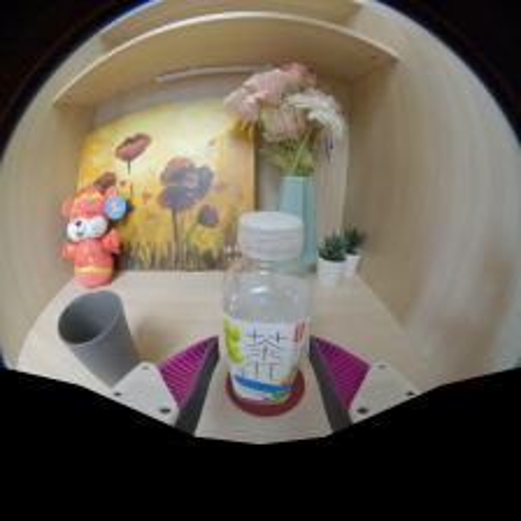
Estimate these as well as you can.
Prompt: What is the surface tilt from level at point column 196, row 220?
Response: 78 degrees

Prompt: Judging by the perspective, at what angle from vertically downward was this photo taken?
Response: 65 degrees

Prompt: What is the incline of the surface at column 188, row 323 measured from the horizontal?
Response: 0 degrees

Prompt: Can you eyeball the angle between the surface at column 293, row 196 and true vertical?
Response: 5 degrees

